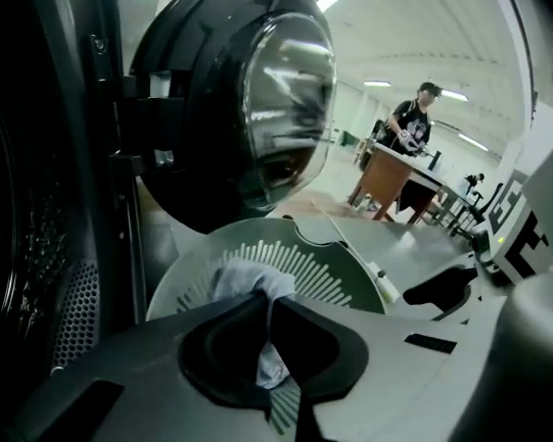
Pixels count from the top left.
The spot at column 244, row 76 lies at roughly 100 millimeters from the camera.
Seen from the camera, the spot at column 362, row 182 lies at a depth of 1210 millimeters.
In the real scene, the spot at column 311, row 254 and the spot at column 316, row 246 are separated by 25 millimeters, point to point.
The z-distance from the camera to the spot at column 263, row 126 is 144 millimeters.
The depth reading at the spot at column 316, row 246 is 324 millimeters.
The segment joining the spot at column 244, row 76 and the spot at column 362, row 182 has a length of 1356 millimeters.
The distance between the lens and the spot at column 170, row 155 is 123 millimeters.
